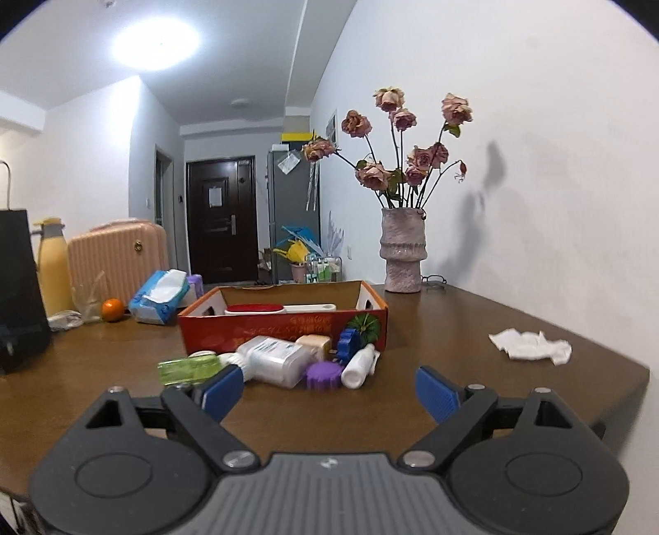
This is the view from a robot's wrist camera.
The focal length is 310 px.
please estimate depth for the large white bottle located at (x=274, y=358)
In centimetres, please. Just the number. 36.9
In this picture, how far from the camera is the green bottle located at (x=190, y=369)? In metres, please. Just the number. 0.377
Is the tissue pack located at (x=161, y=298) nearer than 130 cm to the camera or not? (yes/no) Yes.
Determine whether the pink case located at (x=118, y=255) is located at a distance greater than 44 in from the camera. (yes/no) No.
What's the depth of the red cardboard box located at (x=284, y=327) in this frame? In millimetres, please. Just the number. 447
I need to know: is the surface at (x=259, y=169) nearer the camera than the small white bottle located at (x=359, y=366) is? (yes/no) No.
